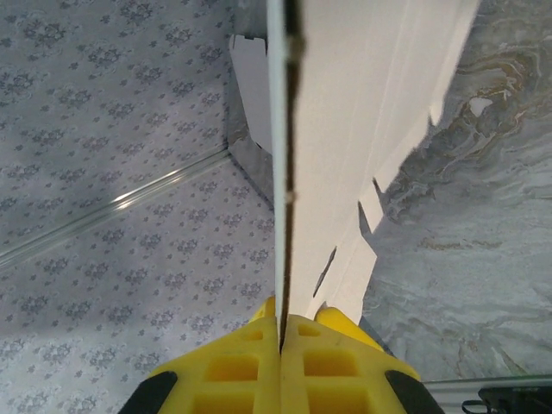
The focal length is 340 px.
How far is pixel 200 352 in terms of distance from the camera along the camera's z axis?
7.2 cm

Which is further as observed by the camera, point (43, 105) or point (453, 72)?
point (43, 105)

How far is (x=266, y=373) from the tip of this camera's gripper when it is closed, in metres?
0.03

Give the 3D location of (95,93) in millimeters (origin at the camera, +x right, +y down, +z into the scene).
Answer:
(-311, -195, 570)

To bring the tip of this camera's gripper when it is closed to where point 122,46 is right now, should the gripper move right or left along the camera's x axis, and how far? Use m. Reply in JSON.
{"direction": "left", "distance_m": 0.249}

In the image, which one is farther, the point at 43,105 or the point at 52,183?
the point at 52,183

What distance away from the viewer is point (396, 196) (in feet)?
1.60

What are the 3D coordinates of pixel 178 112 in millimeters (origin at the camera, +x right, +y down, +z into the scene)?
(-214, -205, 725)

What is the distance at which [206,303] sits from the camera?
0.75m

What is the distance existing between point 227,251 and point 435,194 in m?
0.52

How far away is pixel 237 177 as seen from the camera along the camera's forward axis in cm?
92.5

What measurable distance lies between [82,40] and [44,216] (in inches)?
16.10

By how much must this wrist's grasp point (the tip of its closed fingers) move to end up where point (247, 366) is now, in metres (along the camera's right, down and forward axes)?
(-0.007, -0.001, -0.021)

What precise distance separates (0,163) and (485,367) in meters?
0.85

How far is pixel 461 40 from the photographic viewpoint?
1.038ft

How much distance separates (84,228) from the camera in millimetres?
783

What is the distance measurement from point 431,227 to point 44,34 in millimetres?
591

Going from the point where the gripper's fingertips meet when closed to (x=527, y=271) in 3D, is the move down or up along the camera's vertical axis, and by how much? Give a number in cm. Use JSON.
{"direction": "down", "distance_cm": 3.7}

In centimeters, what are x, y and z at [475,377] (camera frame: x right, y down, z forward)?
(32.1, 27.5, 53.9)

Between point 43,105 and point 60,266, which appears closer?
point 43,105

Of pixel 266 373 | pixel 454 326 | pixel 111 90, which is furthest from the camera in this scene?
pixel 111 90

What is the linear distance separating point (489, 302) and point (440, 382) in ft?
0.91

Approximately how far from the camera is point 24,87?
0.49m

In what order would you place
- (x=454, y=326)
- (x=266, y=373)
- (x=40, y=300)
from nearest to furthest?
(x=266, y=373), (x=454, y=326), (x=40, y=300)

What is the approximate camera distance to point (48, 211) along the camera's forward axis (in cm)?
71.3

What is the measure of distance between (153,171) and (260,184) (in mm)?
266

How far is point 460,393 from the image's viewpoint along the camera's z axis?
592mm
